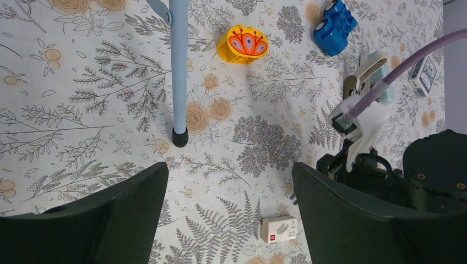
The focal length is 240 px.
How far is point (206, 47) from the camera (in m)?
0.313
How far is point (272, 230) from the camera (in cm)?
34.0
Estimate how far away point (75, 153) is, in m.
0.241
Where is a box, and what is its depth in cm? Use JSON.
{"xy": [279, 226], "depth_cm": 34.7}
